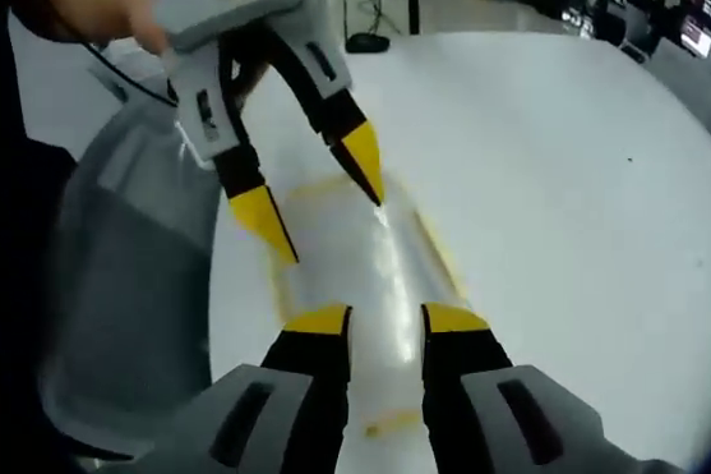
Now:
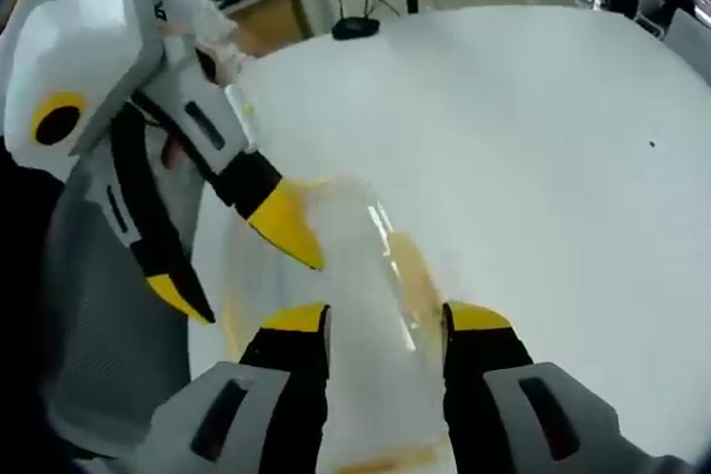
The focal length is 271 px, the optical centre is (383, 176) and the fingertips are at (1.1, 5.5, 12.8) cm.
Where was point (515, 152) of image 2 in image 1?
[514, 162]
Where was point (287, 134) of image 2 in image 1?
[311, 137]
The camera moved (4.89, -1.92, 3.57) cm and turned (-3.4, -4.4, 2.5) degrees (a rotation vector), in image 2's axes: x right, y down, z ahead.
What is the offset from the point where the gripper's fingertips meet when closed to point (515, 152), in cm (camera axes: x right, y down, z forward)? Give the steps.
Same point in image 1: (514, 162)
Lens distortion: too large to triangulate
Depth ≈ 25.6 cm
Right of the camera ≈ 13.6 cm
Down from the camera ≈ -2.5 cm
From the fingertips = (right, down, depth) − fingertips = (13.6, -2.5, 25.6) − (1.1, 5.5, 12.8) = (12.5, -8.0, 12.8) cm
Is that point where the fingertips would close? no
